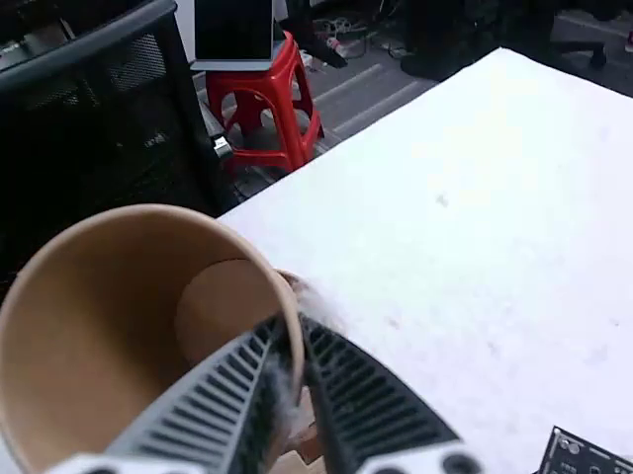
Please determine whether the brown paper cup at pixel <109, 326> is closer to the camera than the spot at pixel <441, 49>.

yes

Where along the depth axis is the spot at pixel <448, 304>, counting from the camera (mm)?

406

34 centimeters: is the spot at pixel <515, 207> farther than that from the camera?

yes

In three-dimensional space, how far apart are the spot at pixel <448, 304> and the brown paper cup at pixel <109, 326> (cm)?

31.6

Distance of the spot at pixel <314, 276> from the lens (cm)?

45.6

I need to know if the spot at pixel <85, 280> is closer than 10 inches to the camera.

yes

